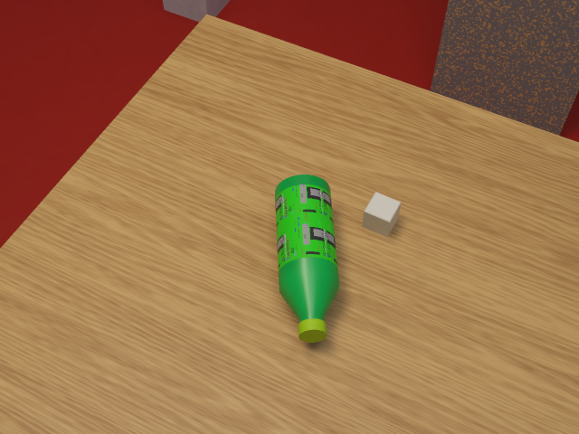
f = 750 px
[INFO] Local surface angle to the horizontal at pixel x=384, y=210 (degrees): 0
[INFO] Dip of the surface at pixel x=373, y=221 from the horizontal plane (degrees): 90
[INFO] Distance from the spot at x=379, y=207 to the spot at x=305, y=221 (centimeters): 10.5
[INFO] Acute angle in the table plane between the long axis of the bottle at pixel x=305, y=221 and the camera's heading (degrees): 2
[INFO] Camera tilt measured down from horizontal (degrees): 54
